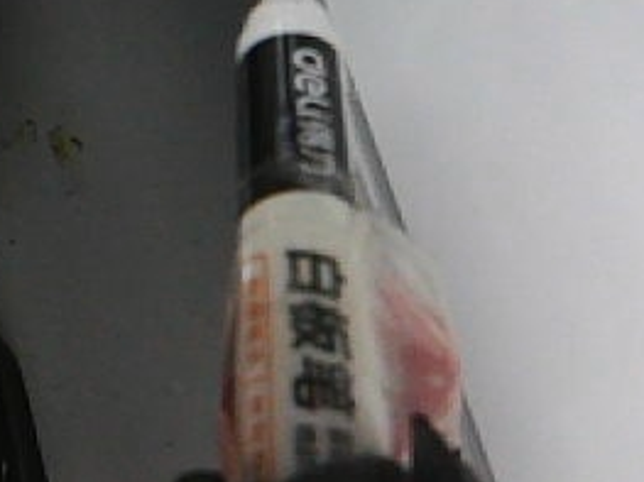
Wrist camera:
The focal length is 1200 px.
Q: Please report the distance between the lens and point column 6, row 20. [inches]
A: 47.1 in
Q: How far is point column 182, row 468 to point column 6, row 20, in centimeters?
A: 47.6 cm
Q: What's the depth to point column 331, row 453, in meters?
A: 0.117 m
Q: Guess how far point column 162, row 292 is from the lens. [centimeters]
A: 114.3 cm
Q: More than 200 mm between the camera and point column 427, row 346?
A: no
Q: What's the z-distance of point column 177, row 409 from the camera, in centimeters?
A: 111.3 cm
